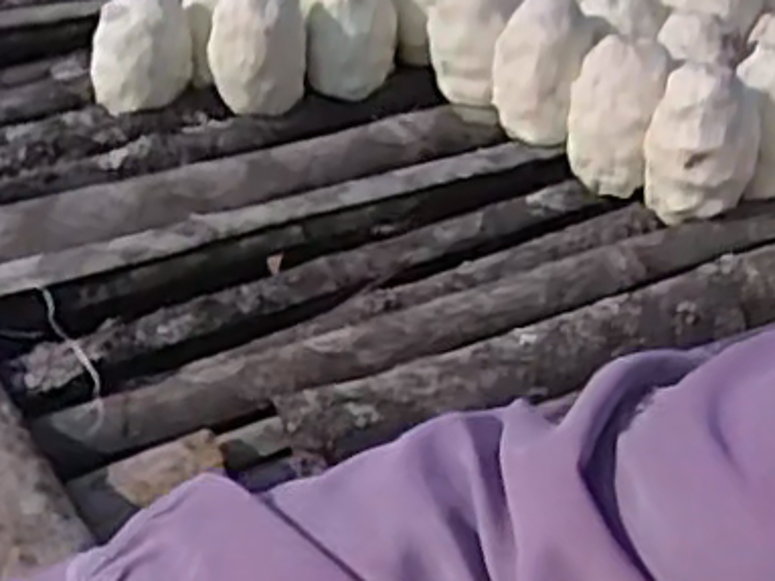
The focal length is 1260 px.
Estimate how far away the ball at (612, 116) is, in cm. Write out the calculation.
Opposite edges: (634, 39), (596, 194)
Actual size ≈ 12.0 cm
Size in the image = √((634 − 596)² + (194 − 39)²) = 160 px
Depth = focal length × actual size / size in the image = 1260 × 12.0 / 160 = 94.5 cm
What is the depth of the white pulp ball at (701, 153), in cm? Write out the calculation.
Opposite edges: (701, 63), (701, 219)
Actual size ≈ 11.1 cm
Size in the image = 219 − 63 = 156 px
Depth = focal length × actual size / size in the image = 1260 × 11.1 / 156 = 89.7 cm
